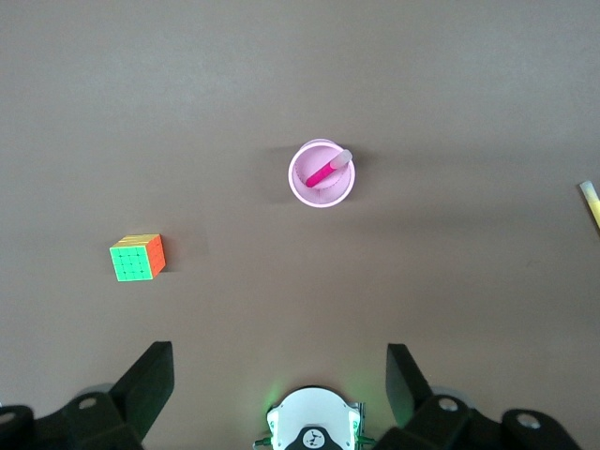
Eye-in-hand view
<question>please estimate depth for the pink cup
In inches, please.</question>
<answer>19.8</answer>
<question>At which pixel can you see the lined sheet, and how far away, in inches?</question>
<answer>can't see any lined sheet</answer>
